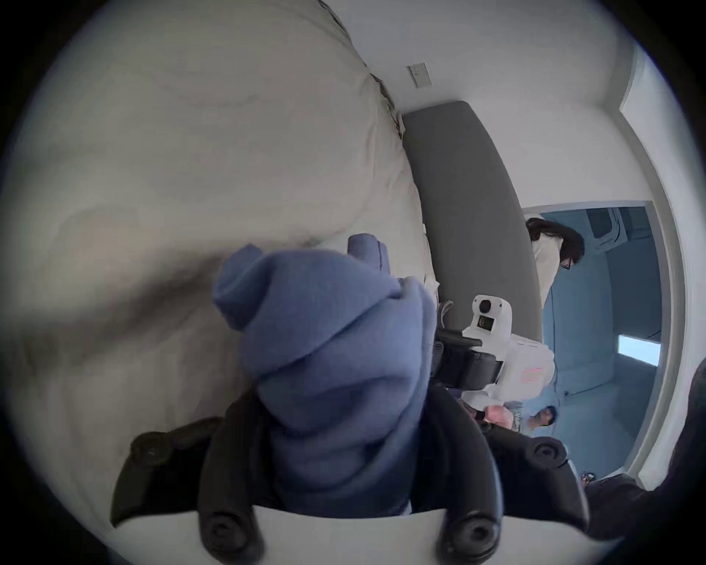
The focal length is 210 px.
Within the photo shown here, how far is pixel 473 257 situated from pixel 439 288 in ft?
0.701

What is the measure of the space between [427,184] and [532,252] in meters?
0.638

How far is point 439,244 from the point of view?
0.928 metres

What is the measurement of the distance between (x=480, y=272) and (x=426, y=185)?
540mm

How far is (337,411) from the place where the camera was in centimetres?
7.1

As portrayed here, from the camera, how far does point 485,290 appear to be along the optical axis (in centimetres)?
79.9

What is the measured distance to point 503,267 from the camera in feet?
2.514

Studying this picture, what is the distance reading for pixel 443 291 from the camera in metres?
0.895

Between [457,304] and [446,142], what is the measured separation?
0.933 metres

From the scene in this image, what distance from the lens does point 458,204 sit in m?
0.901

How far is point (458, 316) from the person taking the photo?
845mm

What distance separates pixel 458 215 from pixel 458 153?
403 millimetres

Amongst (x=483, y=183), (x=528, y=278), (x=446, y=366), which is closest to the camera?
(x=446, y=366)

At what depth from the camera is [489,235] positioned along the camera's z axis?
813 millimetres

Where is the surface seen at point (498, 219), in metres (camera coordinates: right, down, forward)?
(0.680, -0.301, 0.794)

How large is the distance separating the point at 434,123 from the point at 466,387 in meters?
1.471

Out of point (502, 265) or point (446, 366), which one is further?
point (502, 265)

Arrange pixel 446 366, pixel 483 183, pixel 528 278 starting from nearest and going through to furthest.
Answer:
pixel 446 366
pixel 528 278
pixel 483 183

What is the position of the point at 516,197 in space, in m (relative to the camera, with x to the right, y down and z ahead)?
(0.792, -0.418, 0.753)

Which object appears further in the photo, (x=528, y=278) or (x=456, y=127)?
(x=456, y=127)

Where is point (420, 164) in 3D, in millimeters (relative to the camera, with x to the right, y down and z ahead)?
(385, -676, 1029)

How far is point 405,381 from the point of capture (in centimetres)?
7.1

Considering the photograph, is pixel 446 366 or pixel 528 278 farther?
pixel 528 278
